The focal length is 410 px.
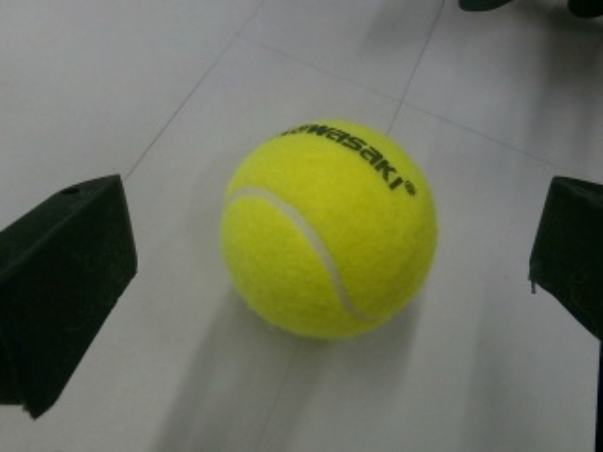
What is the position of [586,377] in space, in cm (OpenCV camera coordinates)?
(10.8, 5.7, 15.2)

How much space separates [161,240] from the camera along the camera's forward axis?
158mm

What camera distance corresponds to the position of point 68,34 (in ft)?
0.655

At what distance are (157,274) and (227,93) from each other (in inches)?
3.67

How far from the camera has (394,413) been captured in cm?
13.9

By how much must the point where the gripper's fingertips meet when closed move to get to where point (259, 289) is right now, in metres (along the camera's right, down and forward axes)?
(-0.018, 0.022, 0.003)

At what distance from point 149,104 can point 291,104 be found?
0.065 m

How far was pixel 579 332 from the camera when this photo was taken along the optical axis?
159 mm

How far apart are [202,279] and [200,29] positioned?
0.137 m

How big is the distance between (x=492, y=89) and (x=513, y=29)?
5.8cm

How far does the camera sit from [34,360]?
2.45 inches

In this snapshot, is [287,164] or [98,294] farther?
[287,164]

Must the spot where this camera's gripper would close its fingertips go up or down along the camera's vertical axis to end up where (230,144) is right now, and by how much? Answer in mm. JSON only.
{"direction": "up", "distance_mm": 32}

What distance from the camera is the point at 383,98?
0.671 feet

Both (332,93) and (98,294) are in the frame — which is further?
(332,93)

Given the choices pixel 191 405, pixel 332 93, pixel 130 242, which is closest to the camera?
pixel 130 242

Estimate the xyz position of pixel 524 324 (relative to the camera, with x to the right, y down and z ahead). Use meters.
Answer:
(0.088, 0.039, 0.159)

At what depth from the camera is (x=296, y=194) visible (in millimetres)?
102

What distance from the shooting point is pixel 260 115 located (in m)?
0.191

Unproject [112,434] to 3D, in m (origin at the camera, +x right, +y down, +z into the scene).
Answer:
(-0.059, 0.065, 0.127)

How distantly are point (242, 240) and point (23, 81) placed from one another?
0.149 metres

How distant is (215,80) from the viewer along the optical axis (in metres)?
0.198

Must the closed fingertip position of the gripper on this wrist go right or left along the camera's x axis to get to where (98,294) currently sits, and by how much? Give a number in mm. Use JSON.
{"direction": "left", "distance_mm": 45}

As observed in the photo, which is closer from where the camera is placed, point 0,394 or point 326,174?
point 0,394

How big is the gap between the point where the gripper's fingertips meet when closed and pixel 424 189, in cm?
3.0

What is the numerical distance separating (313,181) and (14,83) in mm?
163

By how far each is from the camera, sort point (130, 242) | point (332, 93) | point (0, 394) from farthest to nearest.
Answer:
point (332, 93)
point (130, 242)
point (0, 394)
